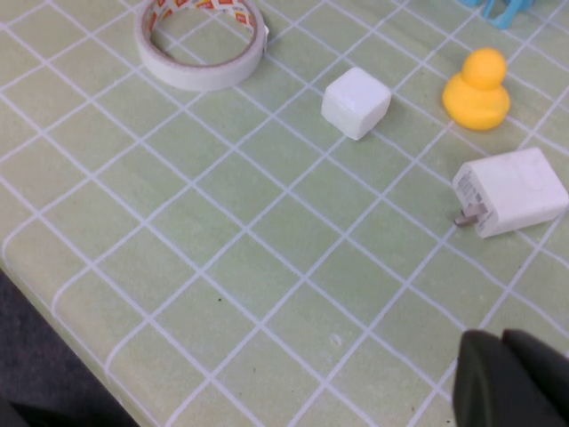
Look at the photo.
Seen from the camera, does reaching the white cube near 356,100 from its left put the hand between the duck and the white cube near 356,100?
no
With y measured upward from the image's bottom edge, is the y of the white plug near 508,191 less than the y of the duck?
yes
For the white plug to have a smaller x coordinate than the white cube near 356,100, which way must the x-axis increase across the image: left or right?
left
